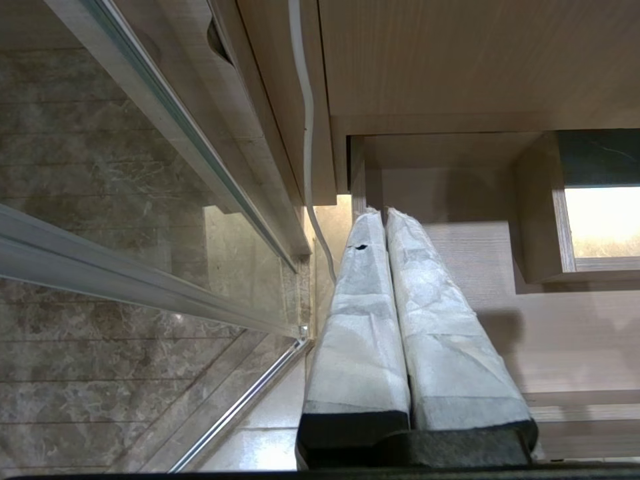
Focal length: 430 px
How far off is the surface at 615,408 from whoever took this picture (centimeters)? Round it. Answer in a sentence. Answer: The surface at 615,408 sits about 47 cm away.
Could you check which is nearer to the camera, the surface at 211,219 or the surface at 554,172? Tell me briefly. Answer: The surface at 211,219, it seems.
The surface at 613,422 from the surface at 554,172, distance (centimeters)? Round it. Tell me briefly. Answer: Around 30 cm.
Using depth, how far is the surface at 615,408 from the surface at 165,371 (centimeters)? Round it. Tell me briefly. Answer: Roughly 74 cm in a straight line.
Tell me whether the surface at 63,357 is closer to the camera than the surface at 613,422. True or false? Answer: false
What distance is there between the surface at 63,357 and the surface at 211,219 (centimeters)? Round it. Tell me briefly. Answer: Straight line: 69 cm.
